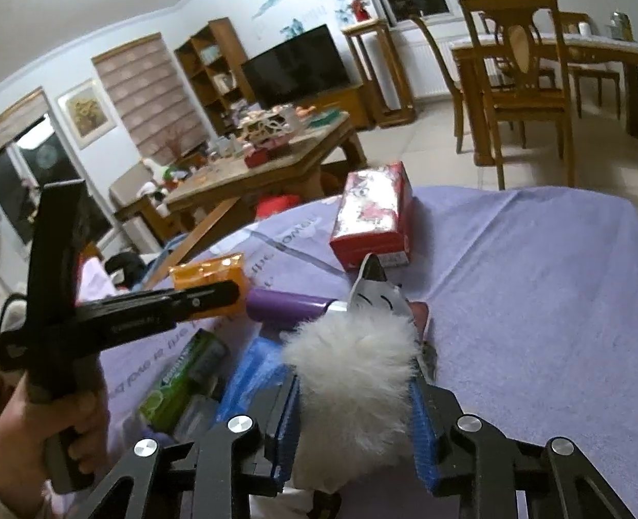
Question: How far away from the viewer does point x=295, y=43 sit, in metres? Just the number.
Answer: 2.7

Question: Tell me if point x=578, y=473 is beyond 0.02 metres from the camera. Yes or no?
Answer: Yes.

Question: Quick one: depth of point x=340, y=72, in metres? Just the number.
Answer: 2.8

